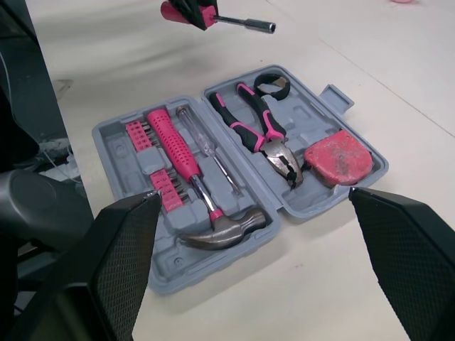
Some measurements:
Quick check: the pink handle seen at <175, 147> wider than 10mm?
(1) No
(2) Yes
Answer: 2
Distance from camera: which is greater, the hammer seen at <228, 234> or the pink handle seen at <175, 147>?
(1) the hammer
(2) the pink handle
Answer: 2
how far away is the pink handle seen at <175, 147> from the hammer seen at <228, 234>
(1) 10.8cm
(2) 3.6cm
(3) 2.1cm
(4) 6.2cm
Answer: 1
